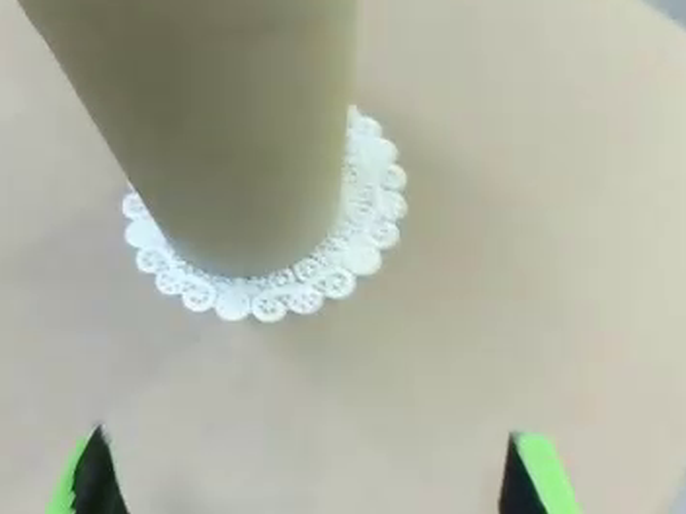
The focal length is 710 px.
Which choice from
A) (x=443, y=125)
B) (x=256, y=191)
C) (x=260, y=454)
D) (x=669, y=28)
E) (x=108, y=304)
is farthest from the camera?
(x=669, y=28)

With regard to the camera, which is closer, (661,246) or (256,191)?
(256,191)

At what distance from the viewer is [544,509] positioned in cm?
10.9

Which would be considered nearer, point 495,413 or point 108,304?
point 495,413

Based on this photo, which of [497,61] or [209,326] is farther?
[497,61]

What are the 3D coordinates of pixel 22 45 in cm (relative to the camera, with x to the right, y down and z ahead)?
(-14.3, -9.5, 28.5)

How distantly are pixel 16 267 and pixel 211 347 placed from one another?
7.9cm

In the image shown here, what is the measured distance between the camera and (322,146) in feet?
0.584

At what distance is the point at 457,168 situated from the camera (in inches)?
9.55

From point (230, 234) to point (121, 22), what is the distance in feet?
0.286

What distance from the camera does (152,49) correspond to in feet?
0.410

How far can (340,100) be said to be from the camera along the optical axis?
170 millimetres

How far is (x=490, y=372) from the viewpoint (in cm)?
20.8

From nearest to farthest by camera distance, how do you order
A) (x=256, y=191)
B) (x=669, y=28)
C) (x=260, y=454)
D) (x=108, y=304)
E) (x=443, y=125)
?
(x=256, y=191)
(x=260, y=454)
(x=108, y=304)
(x=443, y=125)
(x=669, y=28)

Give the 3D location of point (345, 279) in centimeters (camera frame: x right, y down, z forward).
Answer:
(0.1, 0.7, 22.3)

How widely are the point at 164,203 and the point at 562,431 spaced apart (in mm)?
131

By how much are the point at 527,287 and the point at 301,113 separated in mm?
101

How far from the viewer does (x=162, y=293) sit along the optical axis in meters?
0.224

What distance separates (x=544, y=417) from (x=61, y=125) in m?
0.206

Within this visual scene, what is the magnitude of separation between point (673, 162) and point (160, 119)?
18.8cm

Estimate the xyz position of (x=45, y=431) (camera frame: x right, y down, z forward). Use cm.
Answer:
(-9.2, 5.5, 20.3)

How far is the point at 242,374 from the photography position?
21.0cm

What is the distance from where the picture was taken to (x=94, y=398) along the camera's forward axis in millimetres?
208
